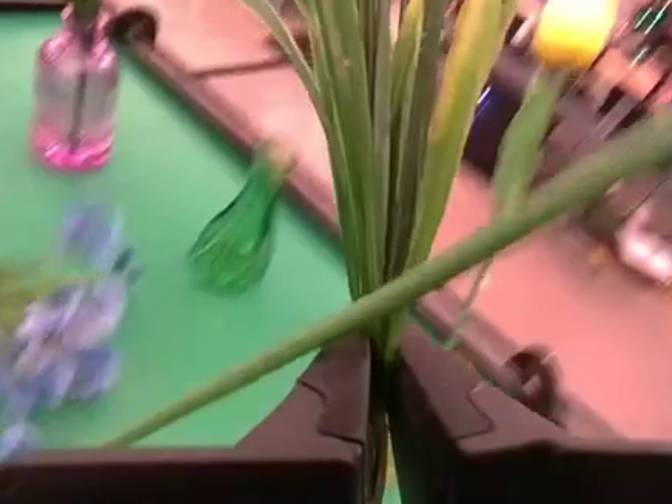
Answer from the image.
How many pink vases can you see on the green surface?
Just one.

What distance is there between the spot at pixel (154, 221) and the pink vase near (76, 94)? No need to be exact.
117 mm.

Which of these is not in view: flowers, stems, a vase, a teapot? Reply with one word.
Teapot

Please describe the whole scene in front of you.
Your dark gripper is holding a bundle of long green stems or leaves above a green surface with a dark raised edge. Glass vases and bluish-purple flowers are on the left, and a pinkish floor with blurry clutter is beyond the edge. A thick green stem crosses the view diagonally, and a yellow bloom shows at the upper right.

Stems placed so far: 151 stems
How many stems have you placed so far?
I have placed 151 stems so far.

